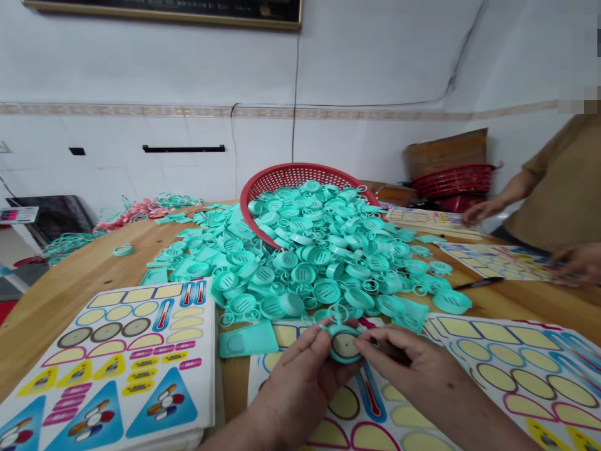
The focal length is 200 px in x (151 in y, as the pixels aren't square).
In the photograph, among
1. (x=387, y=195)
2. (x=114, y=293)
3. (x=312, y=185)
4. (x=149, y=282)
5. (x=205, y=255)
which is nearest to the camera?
(x=114, y=293)

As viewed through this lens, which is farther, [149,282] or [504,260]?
[504,260]

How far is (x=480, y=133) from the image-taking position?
1545 mm

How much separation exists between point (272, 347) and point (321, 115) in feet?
5.791

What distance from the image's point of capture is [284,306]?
31.7 centimetres

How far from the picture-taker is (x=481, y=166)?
1.664 meters

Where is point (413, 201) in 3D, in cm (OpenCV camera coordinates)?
(99.1, -28.2, 196.8)

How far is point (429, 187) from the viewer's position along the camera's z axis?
5.826ft

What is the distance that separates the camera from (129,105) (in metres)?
1.108

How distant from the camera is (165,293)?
1.068 feet

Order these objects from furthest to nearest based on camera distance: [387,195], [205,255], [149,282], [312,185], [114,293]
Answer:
[387,195] → [312,185] → [205,255] → [149,282] → [114,293]

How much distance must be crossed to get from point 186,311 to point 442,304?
0.464 meters

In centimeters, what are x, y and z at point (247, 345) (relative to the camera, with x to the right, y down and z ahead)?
(-7.9, 23.5, 27.3)

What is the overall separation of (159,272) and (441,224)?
37.11 inches

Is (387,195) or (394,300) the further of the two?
(387,195)

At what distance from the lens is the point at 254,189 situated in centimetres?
55.2

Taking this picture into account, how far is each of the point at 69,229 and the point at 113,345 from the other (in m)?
1.923

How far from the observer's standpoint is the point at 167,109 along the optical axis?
46.48 inches

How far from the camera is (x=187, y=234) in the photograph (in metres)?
0.606

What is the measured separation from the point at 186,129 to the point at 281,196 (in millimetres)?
1243

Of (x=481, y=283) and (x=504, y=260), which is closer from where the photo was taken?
(x=481, y=283)

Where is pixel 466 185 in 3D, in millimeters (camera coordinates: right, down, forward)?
(1185, -382, 1654)

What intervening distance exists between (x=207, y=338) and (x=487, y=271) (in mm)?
663
